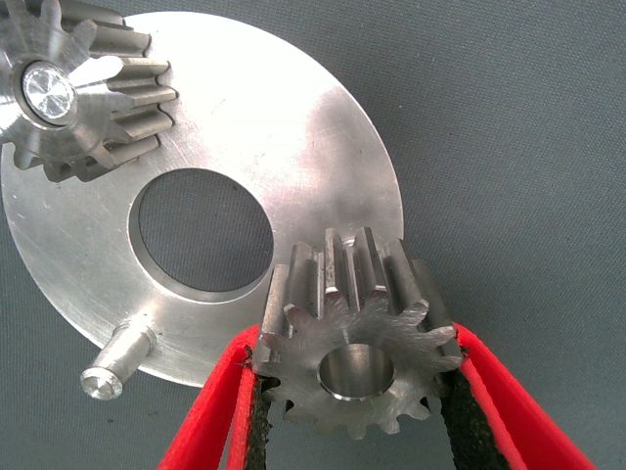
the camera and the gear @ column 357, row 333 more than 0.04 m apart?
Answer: Yep
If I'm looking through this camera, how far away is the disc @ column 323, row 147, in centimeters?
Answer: 11.2 cm, roughly.
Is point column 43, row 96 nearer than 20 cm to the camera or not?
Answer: Yep
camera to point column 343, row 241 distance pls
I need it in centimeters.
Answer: Roughly 12.4 cm.
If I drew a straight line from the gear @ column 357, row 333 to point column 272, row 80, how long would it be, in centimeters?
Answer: 7.3 cm
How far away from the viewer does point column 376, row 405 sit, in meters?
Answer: That's 0.080 m.
